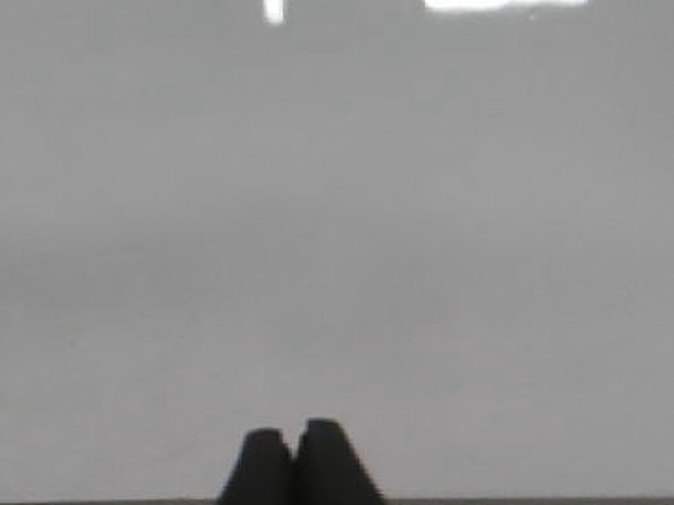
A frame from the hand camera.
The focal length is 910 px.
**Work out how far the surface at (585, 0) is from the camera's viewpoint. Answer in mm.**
248 millimeters

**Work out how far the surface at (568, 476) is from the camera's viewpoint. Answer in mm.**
299 millimeters

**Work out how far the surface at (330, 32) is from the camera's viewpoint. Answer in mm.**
254 millimeters

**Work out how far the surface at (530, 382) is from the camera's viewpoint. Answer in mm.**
289 millimeters

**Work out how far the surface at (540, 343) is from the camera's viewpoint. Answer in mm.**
284 millimeters

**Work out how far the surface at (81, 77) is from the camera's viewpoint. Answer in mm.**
262 millimeters

